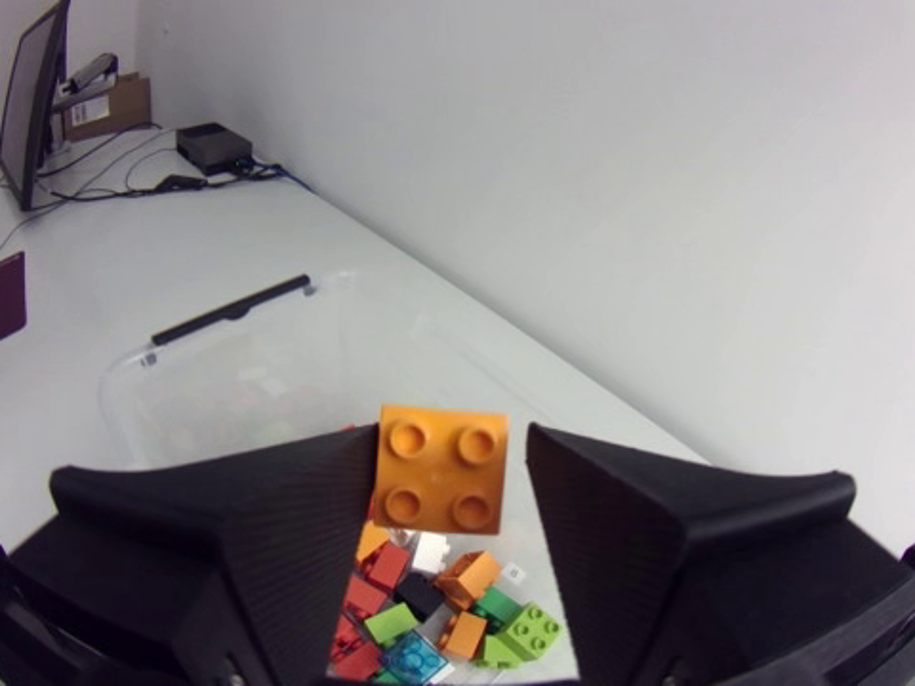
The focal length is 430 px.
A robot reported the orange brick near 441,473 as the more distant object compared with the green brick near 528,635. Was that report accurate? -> no
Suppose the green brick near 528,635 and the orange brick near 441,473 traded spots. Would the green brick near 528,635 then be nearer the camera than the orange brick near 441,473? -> yes
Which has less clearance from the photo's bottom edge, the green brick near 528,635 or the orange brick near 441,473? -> the green brick
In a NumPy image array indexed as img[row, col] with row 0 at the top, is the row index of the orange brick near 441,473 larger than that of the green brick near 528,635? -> no
